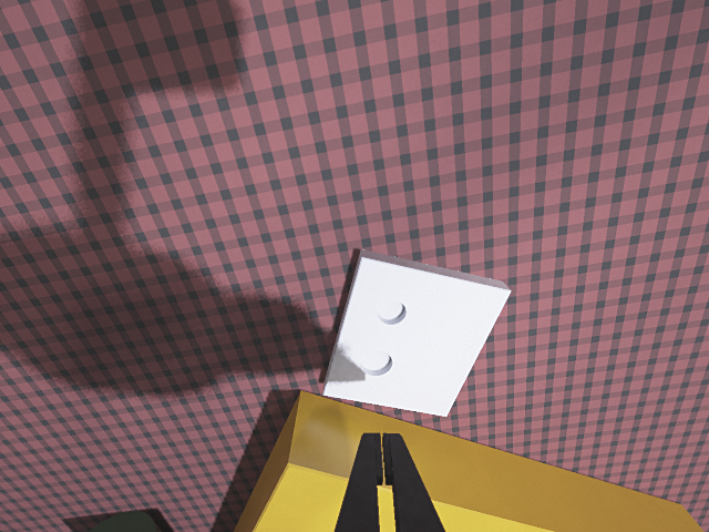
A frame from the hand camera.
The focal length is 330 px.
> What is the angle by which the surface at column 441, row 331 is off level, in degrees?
0
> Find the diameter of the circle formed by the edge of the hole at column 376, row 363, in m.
0.014
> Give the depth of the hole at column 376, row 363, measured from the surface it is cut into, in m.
0.003
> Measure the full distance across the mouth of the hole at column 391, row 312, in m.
0.012
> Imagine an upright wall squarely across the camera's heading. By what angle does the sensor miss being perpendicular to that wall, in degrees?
25
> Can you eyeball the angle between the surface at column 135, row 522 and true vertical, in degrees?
0
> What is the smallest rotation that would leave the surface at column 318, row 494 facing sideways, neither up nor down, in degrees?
90
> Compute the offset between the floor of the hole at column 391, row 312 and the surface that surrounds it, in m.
0.004
